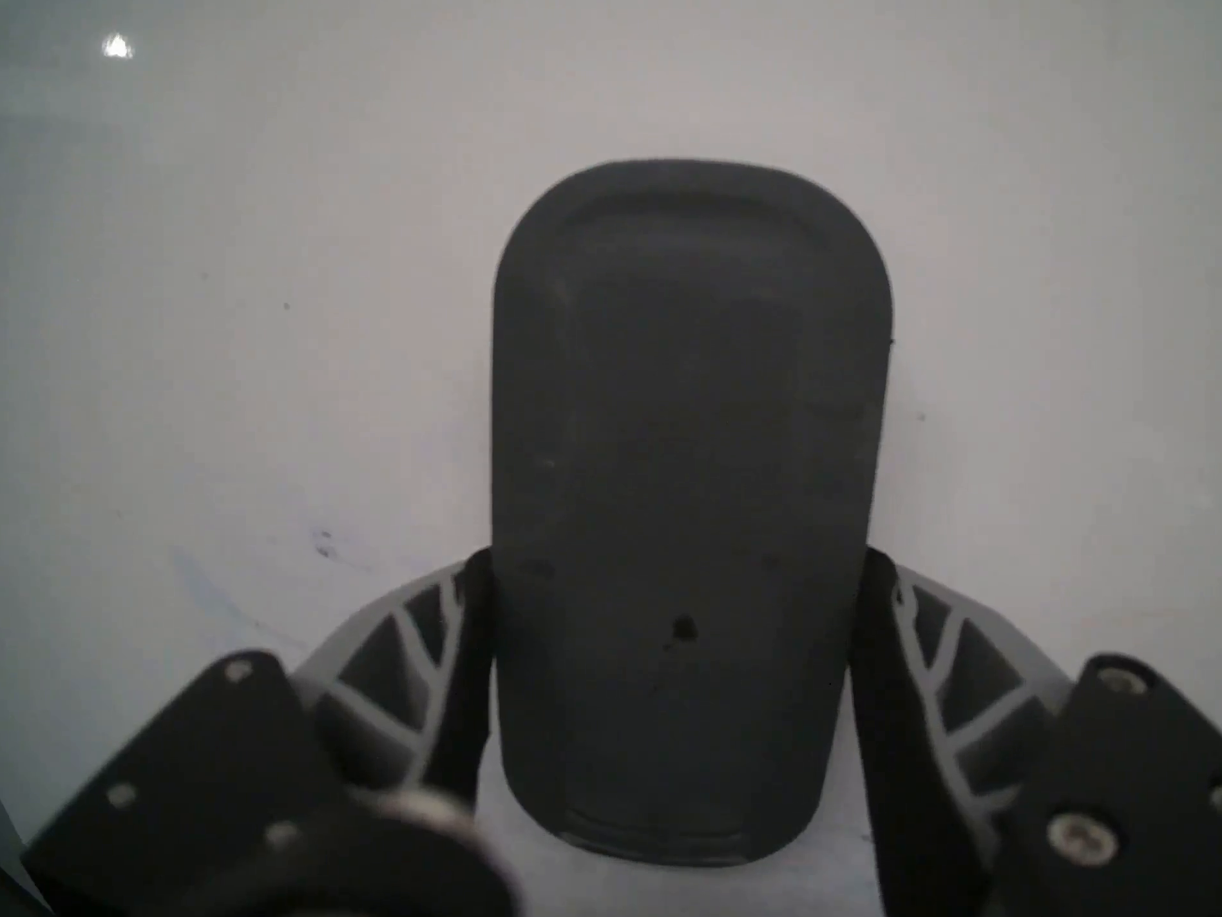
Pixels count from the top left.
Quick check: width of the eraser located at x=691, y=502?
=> ~5.8cm.
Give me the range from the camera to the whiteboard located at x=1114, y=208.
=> ~9.9cm.
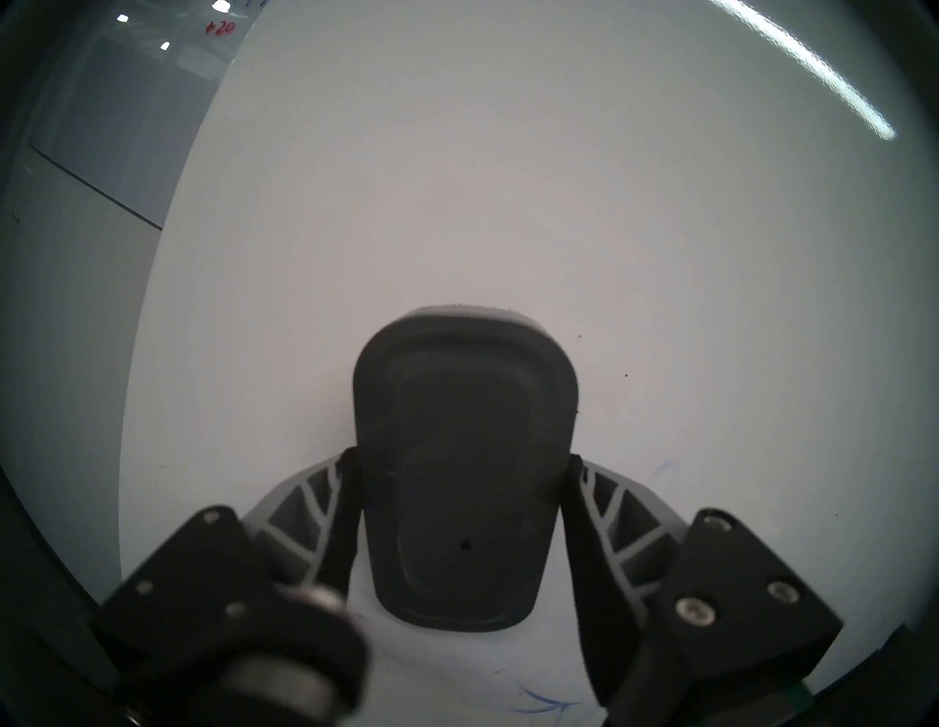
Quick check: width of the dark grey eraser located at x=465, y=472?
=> ~5.8cm.
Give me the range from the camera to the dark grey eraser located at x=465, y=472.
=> ~9.8cm.
